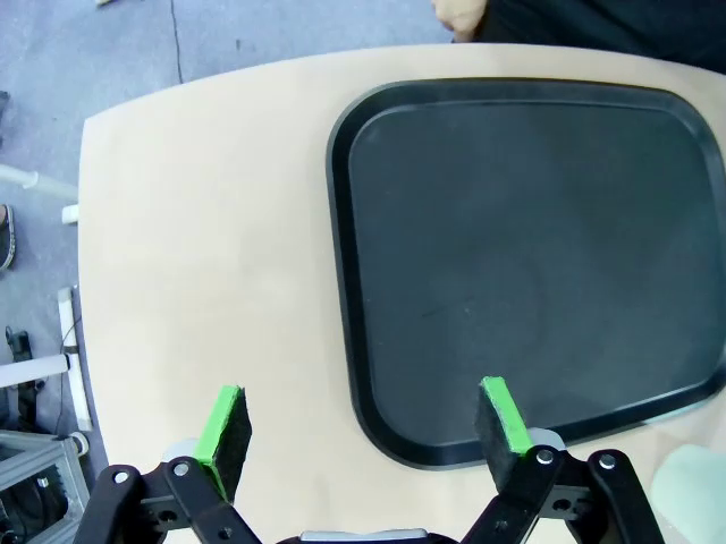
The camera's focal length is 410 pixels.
<question>Camera-to-spot at 172,348 range?
A: 0.27 m B: 0.46 m</question>
<answer>A</answer>
<question>Measure the spot at 177,426 to the spot at 233,253, straight line.
A: 0.05 m B: 0.22 m C: 0.08 m D: 0.14 m</question>
<answer>D</answer>
<question>Range to the spot at 177,426?
A: 0.46 m B: 0.27 m</question>
<answer>B</answer>
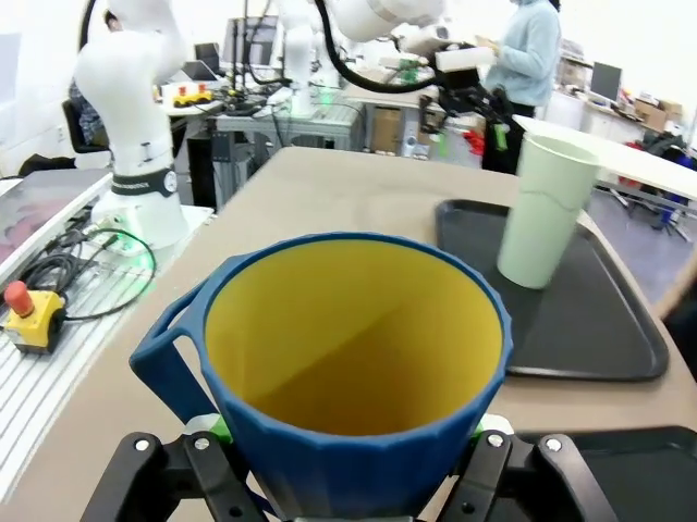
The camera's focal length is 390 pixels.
<question>Camera-to-spot at 286,96 range?
A: 0.91 m B: 0.51 m C: 1.61 m D: 0.29 m</question>
<answer>C</answer>
<question>Measure the spot at 286,96 to the spot at 29,117, straight line.
A: 1.52 m B: 2.13 m C: 1.09 m D: 2.99 m</question>
<answer>B</answer>
<question>Range to the spot at 322,85?
A: 5.71 m B: 9.10 m C: 3.59 m D: 2.25 m</question>
<answer>D</answer>
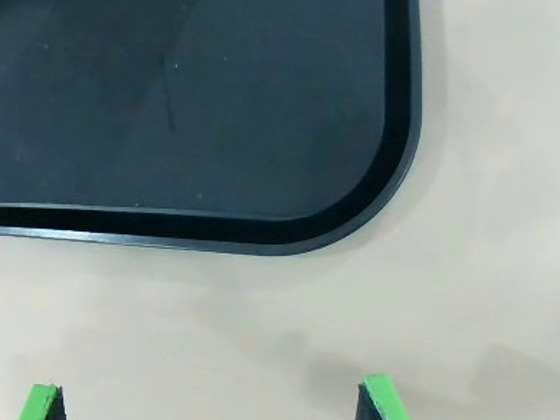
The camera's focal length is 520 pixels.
<question>Camera-to-spot at 281,49 range?
A: 0.22 m B: 0.12 m</question>
<answer>A</answer>
<question>Measure the spot at 5,341 to the spot at 556,147, straight line.
A: 0.47 m B: 0.27 m</question>
<answer>B</answer>
<question>Range to the spot at 232,170?
A: 0.11 m B: 0.44 m C: 0.05 m D: 0.22 m</question>
<answer>D</answer>
